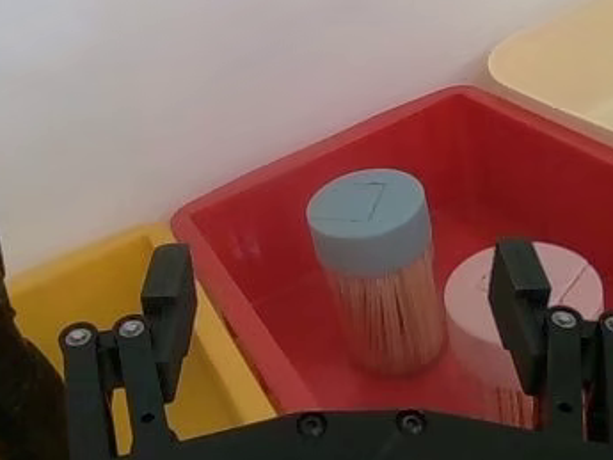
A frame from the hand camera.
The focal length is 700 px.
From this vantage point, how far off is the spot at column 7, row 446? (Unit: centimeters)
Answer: The camera sees the spot at column 7, row 446 at a depth of 27.8 centimeters.
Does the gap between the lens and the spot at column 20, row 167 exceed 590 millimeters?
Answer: no
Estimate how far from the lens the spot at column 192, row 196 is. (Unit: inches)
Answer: The spot at column 192, row 196 has a depth from the camera of 14.7 inches.
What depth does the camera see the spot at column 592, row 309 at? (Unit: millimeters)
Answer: The spot at column 592, row 309 has a depth from the camera of 211 millimeters.
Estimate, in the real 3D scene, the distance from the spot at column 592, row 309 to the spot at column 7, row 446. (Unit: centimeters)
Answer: The spot at column 7, row 446 lies at a distance from the spot at column 592, row 309 of about 22.2 centimeters.
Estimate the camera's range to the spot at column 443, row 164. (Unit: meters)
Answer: Measured from the camera, the spot at column 443, row 164 is 0.394 meters away.
